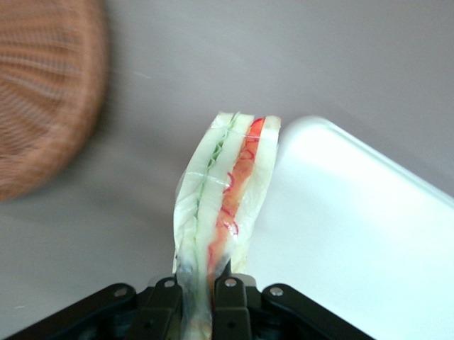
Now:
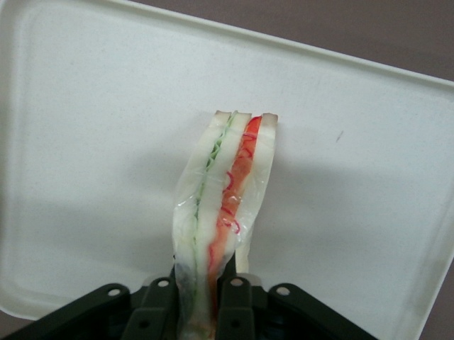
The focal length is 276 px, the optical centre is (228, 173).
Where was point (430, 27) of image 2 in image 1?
out of view
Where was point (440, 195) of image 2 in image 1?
out of view
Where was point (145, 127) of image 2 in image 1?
[344, 222]
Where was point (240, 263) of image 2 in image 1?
moved
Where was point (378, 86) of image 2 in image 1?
out of view
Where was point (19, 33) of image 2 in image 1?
[295, 143]
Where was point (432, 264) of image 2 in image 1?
out of view
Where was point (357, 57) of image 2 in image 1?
out of view
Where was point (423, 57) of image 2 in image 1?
out of view
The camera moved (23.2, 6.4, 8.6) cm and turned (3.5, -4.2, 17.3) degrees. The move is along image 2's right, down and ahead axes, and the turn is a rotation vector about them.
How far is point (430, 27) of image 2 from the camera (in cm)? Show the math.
Match in image 1: out of view, so can't triangulate
Estimated depth ≈ 20.0 cm
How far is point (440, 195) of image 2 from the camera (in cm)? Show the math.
Match in image 1: out of view, so can't triangulate
Estimated depth ≈ 22.4 cm
